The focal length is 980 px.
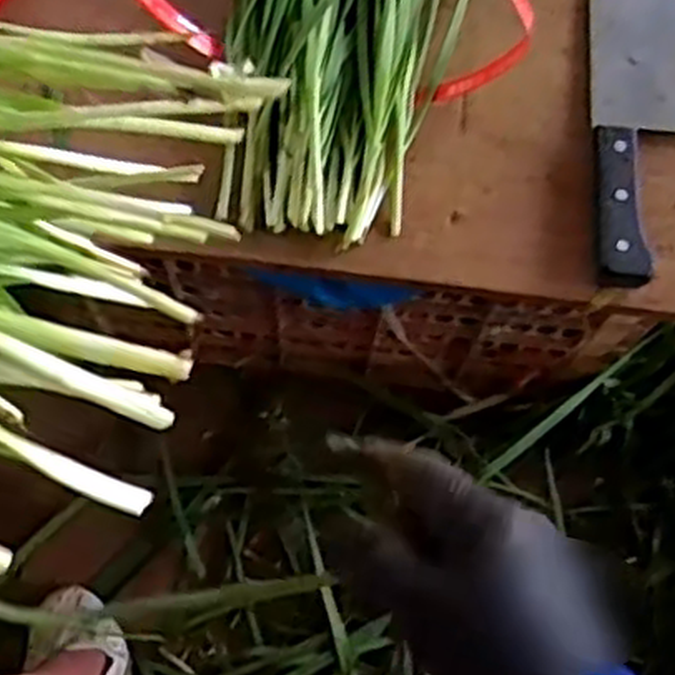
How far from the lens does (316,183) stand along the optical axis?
1.800 ft

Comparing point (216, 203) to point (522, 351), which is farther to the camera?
point (522, 351)

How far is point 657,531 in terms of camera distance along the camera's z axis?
0.780 meters

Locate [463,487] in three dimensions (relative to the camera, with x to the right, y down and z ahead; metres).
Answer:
(0.048, 0.058, 0.377)

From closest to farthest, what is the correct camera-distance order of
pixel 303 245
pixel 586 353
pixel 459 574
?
1. pixel 459 574
2. pixel 303 245
3. pixel 586 353

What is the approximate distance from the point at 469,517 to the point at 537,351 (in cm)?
41.2

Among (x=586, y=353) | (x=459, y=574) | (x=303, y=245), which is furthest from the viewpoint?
(x=586, y=353)

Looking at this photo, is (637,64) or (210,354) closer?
(637,64)

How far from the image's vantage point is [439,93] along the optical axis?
0.584m

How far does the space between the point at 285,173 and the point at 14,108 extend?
26.8 cm

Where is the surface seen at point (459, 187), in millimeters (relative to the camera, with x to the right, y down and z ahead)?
(70, -87, 577)

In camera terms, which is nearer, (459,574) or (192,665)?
(459,574)

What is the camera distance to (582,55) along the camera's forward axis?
23.91 inches

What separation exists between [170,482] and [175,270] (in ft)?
0.661

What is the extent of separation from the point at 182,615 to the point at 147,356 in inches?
19.40

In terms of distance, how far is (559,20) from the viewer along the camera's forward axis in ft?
2.021

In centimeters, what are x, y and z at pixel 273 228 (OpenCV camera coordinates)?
(-3.6, -6.1, 55.1)

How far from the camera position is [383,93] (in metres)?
0.565

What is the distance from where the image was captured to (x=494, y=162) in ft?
1.921

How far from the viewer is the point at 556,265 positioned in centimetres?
55.5

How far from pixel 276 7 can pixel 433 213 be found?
150 mm

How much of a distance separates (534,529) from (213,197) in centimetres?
28.1

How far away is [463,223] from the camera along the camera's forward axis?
0.567 meters
